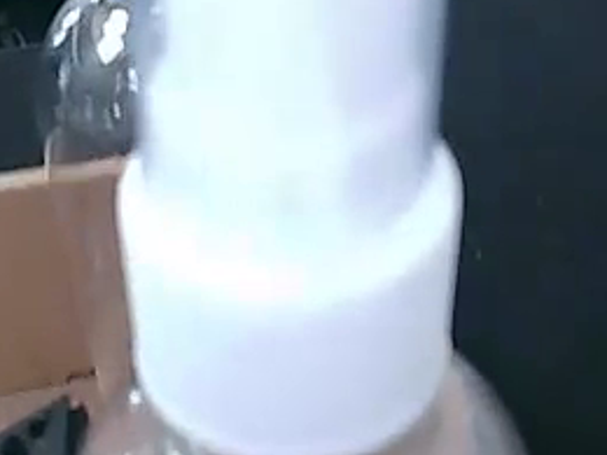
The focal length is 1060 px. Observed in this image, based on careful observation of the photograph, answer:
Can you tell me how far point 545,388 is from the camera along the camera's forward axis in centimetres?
22.8

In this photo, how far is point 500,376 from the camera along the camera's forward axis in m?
0.230

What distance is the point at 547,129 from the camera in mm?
292

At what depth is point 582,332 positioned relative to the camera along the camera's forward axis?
239 mm

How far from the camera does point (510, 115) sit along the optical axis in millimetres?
297

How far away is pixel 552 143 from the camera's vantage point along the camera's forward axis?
28.8cm

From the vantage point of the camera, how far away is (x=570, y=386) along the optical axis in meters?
0.228

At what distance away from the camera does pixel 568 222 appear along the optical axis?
0.265 meters

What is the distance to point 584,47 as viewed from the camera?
12.59 inches
